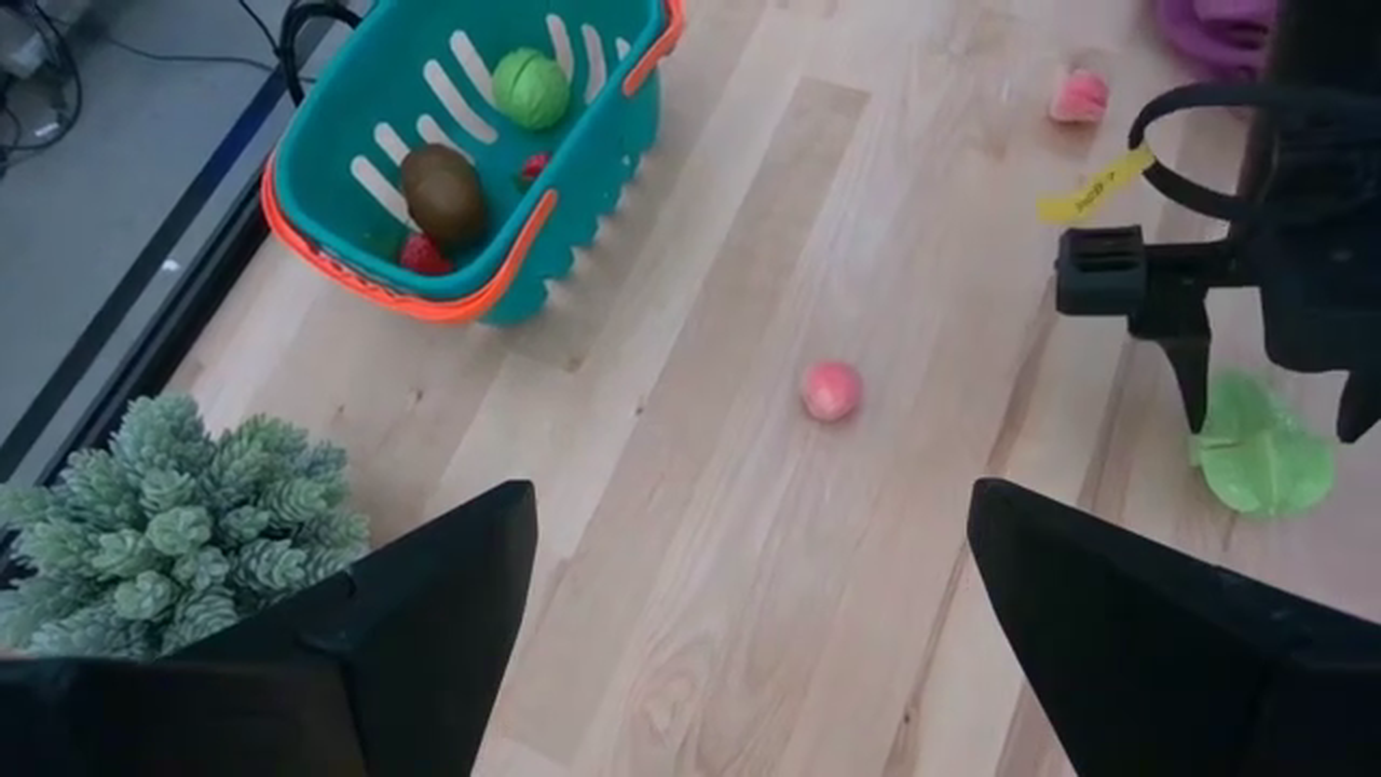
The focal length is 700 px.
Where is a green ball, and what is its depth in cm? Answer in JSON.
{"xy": [529, 76], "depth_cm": 44.3}
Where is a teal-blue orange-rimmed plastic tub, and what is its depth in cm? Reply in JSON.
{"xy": [400, 96], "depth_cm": 42.5}
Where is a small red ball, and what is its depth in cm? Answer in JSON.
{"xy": [831, 389], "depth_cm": 37.2}
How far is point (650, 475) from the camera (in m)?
0.39
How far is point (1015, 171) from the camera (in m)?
0.42
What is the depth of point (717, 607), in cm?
36.7
